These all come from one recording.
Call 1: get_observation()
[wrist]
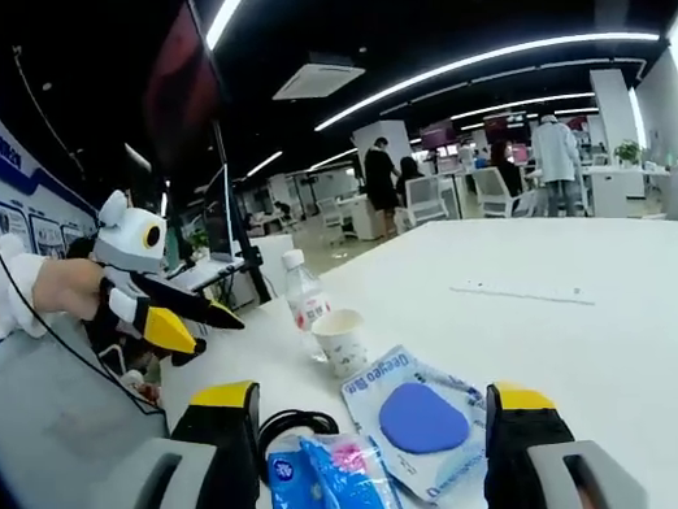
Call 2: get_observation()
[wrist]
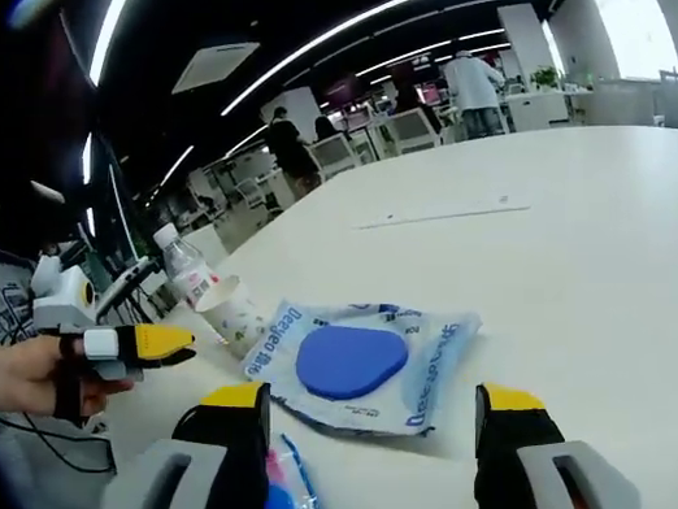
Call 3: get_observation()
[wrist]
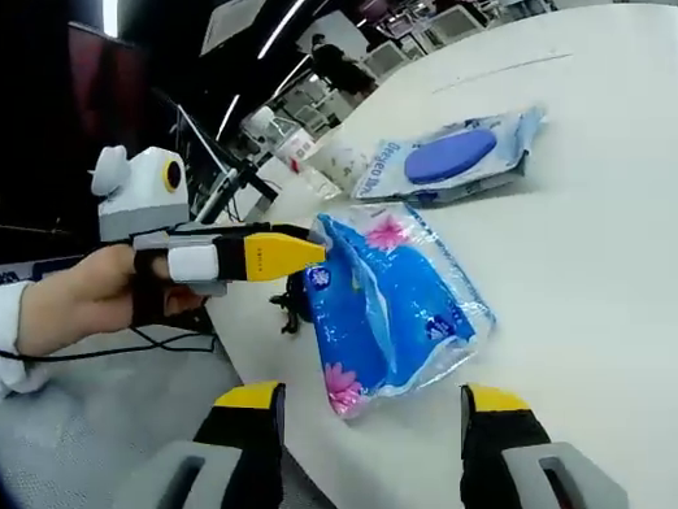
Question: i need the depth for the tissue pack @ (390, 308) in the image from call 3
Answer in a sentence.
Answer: The estimated depth of the tissue pack @ (390, 308) in the image from call 3 from the camera is 14.2 centimetres.

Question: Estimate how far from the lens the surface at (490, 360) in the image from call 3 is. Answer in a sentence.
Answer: From where the picture was taken, the surface at (490, 360) in the image from call 3 is about 11.3 centimetres away.

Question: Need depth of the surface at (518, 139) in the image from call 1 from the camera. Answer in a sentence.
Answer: From where the picture was taken, the surface at (518, 139) in the image from call 1 is about 251.5 centimetres away.

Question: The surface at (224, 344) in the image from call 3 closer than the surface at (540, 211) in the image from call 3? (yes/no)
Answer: No

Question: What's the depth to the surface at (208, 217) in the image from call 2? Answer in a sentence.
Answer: As far as I can tell, the surface at (208, 217) in the image from call 2 is 506.0 centimetres from the camera.

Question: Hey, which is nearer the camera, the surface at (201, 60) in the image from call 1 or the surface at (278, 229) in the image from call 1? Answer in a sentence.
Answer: Out of the surface at (201, 60) in the image from call 1 and the surface at (278, 229) in the image from call 1, closest to the camera is the surface at (201, 60) in the image from call 1.

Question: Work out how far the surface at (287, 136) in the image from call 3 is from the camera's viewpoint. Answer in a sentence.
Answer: Seen from the camera, the surface at (287, 136) in the image from call 3 lies at a depth of 36.1 centimetres.

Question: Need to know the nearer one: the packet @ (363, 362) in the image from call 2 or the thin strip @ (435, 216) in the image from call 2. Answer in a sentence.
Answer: From the camera's viewpoint, the closer of the packet @ (363, 362) in the image from call 2 and the thin strip @ (435, 216) in the image from call 2 is the packet.

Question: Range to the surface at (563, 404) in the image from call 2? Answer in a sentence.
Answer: The distance from the camera to the surface at (563, 404) in the image from call 2 is 10.5 centimetres.

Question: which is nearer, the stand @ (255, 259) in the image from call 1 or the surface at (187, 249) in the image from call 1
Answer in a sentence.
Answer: Between the stand @ (255, 259) in the image from call 1 and the surface at (187, 249) in the image from call 1, the one closer to the camera is the stand @ (255, 259) in the image from call 1.

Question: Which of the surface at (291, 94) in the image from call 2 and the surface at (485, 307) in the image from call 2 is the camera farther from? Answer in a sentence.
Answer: Of the surface at (291, 94) in the image from call 2 and the surface at (485, 307) in the image from call 2, the camera is farther from the surface at (291, 94) in the image from call 2.

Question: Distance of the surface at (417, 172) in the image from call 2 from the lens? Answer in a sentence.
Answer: The depth of the surface at (417, 172) in the image from call 2 is 67.4 centimetres.

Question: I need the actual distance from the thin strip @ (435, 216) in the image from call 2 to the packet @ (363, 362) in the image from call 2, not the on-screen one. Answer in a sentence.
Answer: A straight line from the thin strip @ (435, 216) in the image from call 2 to the packet @ (363, 362) in the image from call 2 would be 27.6 centimetres long.

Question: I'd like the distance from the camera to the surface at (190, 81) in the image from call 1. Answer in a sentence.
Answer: The distance between the lens and the surface at (190, 81) in the image from call 1 is 49.9 centimetres.

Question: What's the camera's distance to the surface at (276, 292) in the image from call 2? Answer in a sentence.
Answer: From the lens, the surface at (276, 292) in the image from call 2 is about 41.5 centimetres away.

